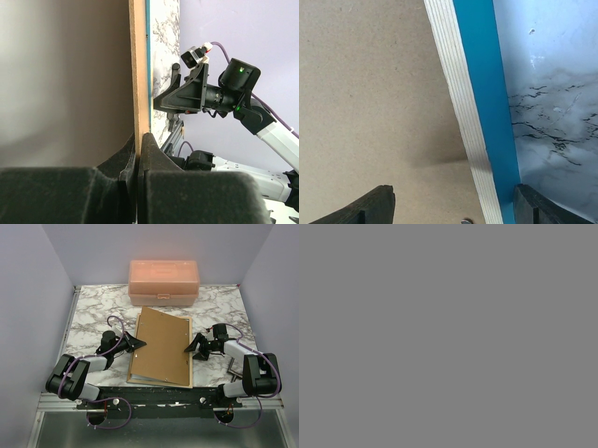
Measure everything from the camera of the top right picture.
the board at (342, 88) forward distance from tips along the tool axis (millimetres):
50
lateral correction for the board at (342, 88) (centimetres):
6.4 left
